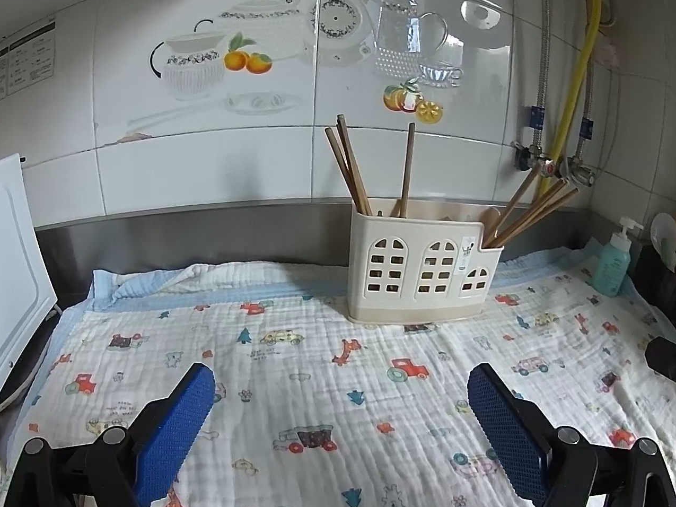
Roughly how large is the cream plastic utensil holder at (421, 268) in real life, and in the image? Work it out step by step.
Actual size ≈ 15.7 cm
Edge pixels: (423, 323), (427, 200)
Size in pixels = sqrt((427 - 423)^2 + (323 - 200)^2) = 123 px
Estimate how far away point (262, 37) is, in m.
0.343
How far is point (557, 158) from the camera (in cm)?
50.6
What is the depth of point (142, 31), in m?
0.289
